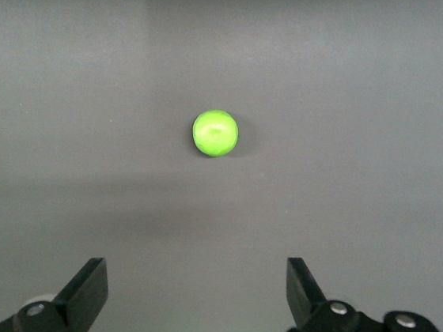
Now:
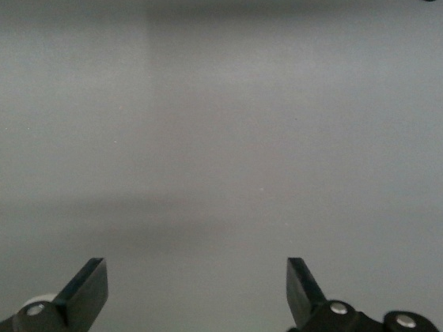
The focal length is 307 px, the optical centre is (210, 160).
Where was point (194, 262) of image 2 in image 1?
[190, 248]
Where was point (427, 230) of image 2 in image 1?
[433, 223]
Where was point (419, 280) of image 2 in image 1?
[421, 273]
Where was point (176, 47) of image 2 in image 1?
[176, 21]
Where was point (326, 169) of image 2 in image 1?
[330, 156]
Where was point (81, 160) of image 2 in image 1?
[74, 138]
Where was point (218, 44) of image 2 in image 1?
[221, 19]
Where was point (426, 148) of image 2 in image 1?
[437, 137]
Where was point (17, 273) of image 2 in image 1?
[9, 253]
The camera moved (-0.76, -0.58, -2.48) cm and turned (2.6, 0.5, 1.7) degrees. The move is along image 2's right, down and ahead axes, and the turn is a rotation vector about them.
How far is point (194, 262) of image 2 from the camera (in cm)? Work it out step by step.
Same point in image 1: (190, 248)
Lens distortion: small
Without the rotation = (190, 248) rotated by (-2.6, -0.5, -1.7) degrees = (190, 264)
Parallax in x = 190 - 194 = -4 px, too small to triangulate
Depth: about 62.0 cm
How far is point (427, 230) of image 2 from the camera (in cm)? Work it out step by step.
Same point in image 1: (433, 223)
Lens distortion: small
Without the rotation = (433, 223) rotated by (-2.6, -0.5, -1.7) degrees = (433, 231)
Parallax in x = 433 - 427 = 6 px, too small to triangulate
Depth: about 60.5 cm
